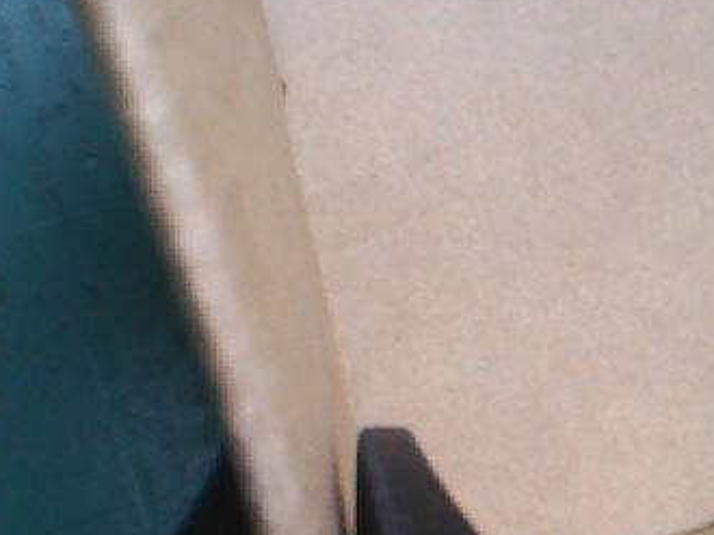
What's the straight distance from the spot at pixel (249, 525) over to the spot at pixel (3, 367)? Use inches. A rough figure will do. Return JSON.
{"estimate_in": 5}
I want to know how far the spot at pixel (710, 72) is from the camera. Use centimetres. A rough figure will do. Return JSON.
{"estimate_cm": 21}
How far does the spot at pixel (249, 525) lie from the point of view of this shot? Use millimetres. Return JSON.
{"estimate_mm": 91}
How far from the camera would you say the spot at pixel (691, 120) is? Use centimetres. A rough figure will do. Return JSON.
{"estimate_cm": 21}
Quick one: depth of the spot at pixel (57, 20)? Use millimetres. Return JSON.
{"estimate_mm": 202}
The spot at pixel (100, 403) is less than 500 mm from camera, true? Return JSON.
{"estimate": true}
